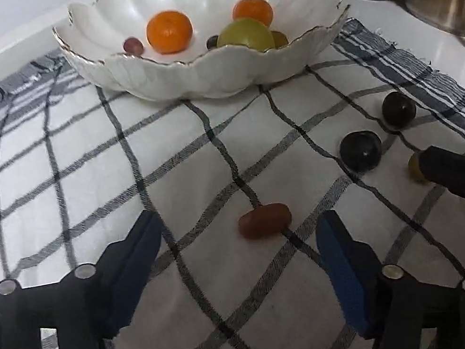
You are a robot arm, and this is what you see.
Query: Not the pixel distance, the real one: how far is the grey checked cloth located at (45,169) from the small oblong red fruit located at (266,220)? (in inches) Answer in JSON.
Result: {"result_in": 6.7}
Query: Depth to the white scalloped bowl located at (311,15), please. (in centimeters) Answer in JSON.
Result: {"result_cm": 28.0}
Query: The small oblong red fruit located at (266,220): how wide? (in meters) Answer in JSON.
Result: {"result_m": 0.017}
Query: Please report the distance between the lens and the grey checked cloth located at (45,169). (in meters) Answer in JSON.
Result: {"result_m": 0.191}
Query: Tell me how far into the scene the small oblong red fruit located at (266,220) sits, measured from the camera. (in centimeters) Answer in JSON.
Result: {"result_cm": 14.9}
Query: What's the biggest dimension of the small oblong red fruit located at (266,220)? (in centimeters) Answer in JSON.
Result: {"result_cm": 2.9}
